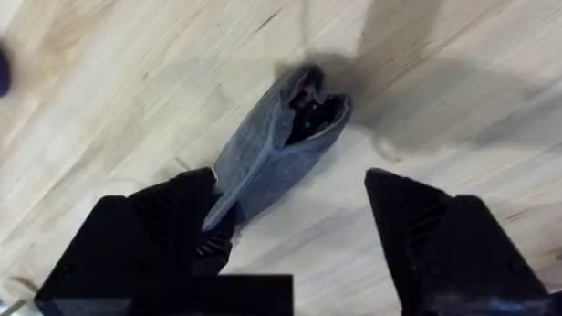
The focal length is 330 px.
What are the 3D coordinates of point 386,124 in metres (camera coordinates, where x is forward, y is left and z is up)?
(0.366, -0.116, 0.037)

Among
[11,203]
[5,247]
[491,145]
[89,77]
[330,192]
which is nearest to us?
[491,145]

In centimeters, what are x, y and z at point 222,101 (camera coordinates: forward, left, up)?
(40.8, 7.2, 6.9)

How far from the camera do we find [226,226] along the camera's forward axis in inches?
14.88

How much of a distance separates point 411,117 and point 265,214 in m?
0.22

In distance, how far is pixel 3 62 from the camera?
1.546 ft

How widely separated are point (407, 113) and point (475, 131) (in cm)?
7.1

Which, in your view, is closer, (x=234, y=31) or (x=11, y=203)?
(x=234, y=31)

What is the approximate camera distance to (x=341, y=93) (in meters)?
0.35

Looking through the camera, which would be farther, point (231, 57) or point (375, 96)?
point (231, 57)

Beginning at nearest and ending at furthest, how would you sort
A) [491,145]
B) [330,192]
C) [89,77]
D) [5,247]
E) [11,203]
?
[491,145] < [330,192] < [89,77] < [11,203] < [5,247]

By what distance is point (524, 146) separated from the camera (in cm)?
33.6

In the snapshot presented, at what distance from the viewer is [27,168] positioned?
1.788 feet

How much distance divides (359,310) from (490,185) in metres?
0.24

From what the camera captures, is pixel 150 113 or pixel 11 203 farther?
pixel 11 203

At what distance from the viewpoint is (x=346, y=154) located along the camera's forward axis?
0.39 m

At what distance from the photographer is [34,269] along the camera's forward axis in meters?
0.64

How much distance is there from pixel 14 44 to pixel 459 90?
22.30 inches

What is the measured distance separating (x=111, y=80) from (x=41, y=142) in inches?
7.07

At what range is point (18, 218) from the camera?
0.60m

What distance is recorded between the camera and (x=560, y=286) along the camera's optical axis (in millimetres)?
382

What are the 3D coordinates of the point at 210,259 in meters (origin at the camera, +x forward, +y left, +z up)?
(0.372, 0.078, -0.113)

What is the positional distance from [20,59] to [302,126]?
413 millimetres
